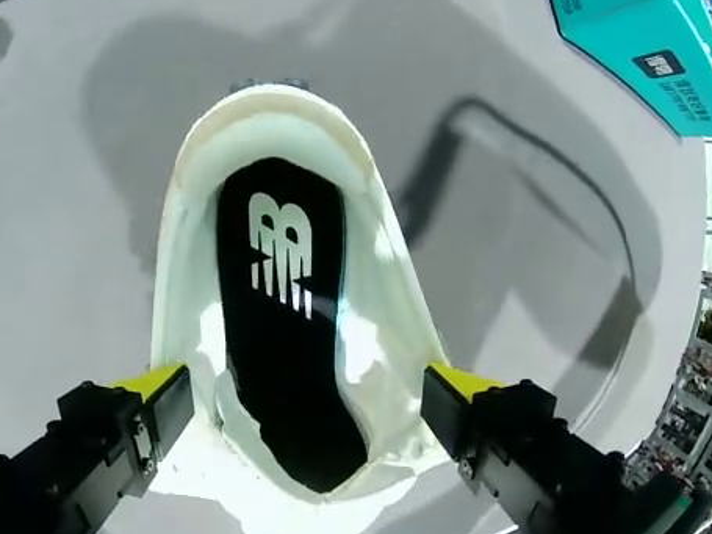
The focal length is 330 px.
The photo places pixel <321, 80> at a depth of 0.174 metres.
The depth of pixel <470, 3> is 0.187 metres.
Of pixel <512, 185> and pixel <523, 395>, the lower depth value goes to pixel <523, 395>.
